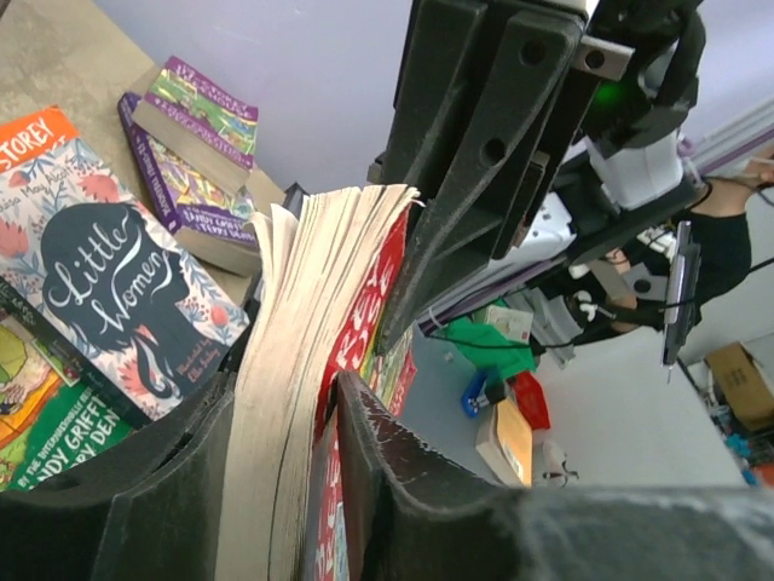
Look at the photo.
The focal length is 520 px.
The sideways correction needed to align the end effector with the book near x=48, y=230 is 17.0 cm left.
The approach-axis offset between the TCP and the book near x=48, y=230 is 18.4 cm.
